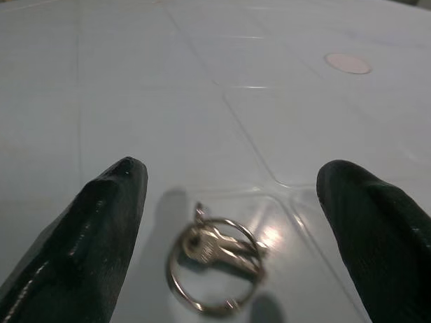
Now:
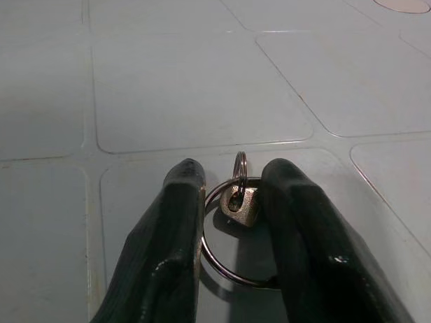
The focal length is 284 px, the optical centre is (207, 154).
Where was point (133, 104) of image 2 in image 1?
[113, 153]
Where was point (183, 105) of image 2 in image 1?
[157, 155]
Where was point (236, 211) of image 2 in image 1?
[192, 250]
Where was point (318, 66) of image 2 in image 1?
[273, 121]
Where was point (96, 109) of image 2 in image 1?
[82, 157]
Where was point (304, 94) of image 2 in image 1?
[259, 146]
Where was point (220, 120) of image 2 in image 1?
[187, 169]
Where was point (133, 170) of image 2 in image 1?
hidden
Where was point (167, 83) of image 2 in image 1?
[144, 134]
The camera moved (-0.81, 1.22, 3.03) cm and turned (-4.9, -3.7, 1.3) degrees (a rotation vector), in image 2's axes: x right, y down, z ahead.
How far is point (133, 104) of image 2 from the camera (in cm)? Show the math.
In image 1: (113, 153)
Lens distortion: small
Without the rotation = (113, 153) rotated by (4.9, 3.7, -1.3) degrees = (132, 131)
Shift in y = 131 - 104 = 27 px
Pixels from centre = 131 - 154 = -23 px
Depth = (focal length * move down - pixels from centre * move ahead) / shift = (284 * 1.22 - (-23) * 3.03) / 27 = (346.48 - (-69.69)) / 27 = 416.17 / 27 = 15.4 cm
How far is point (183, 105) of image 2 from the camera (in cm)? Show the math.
In image 1: (157, 155)
Lens distortion: small
Without the rotation = (157, 155) rotated by (4.9, 3.7, -1.3) degrees = (175, 132)
Shift in y = 132 - 105 = 27 px
Pixels from centre = 132 - 154 = -22 px
Depth = (focal length * move down - pixels from centre * move ahead) / shift = (284 * 1.22 - (-22) * 3.03) / 27 = (346.48 - (-66.66)) / 27 = 413.14 / 27 = 15.3 cm
